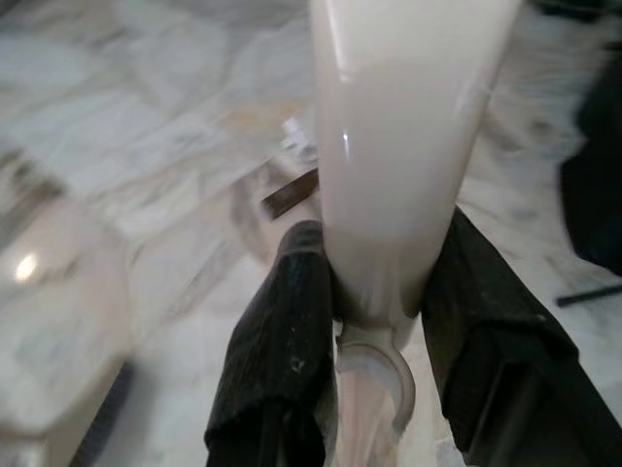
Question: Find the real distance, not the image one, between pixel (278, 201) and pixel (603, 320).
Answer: 76.6 centimetres.

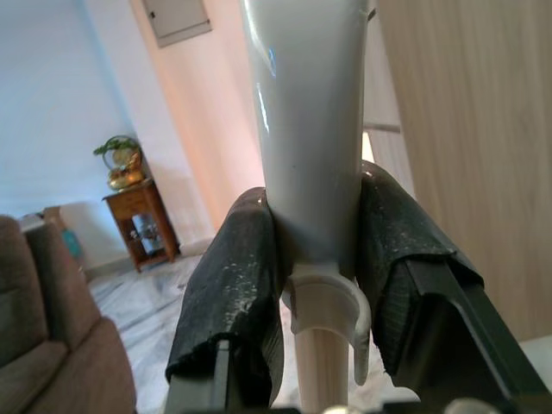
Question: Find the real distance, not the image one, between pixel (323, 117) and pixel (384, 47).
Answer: 100.5 centimetres.

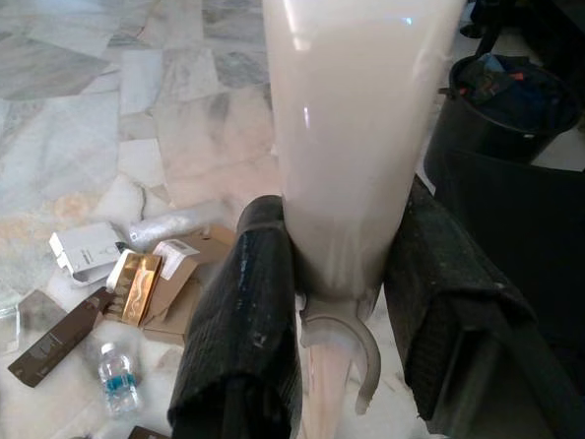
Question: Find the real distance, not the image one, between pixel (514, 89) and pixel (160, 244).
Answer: 84.2 centimetres.

